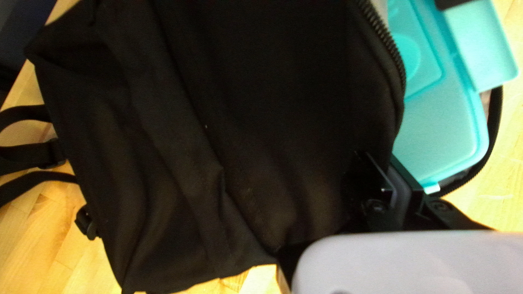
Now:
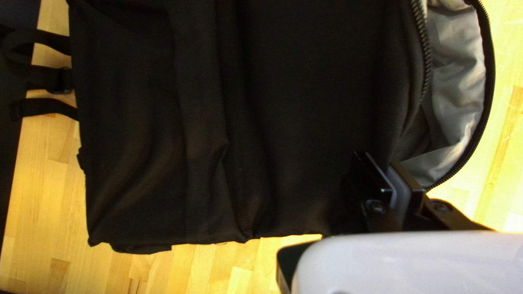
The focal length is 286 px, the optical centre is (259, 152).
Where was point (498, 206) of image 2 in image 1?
out of view
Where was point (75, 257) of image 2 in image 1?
out of view
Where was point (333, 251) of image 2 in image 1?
on the gripper
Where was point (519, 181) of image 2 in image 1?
out of view
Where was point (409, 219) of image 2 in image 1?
on the gripper
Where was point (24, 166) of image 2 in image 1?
out of view
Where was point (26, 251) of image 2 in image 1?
out of view
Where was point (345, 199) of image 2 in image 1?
on the gripper
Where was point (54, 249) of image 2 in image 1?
out of view
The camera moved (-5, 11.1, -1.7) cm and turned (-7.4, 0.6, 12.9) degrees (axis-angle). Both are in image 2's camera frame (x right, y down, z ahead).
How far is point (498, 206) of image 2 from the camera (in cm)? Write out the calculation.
Same point in image 1: out of view, so can't triangulate
Depth ≈ 38.5 cm
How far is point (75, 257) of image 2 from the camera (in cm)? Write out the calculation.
Same point in image 1: out of view, so can't triangulate
Depth ≈ 41.1 cm
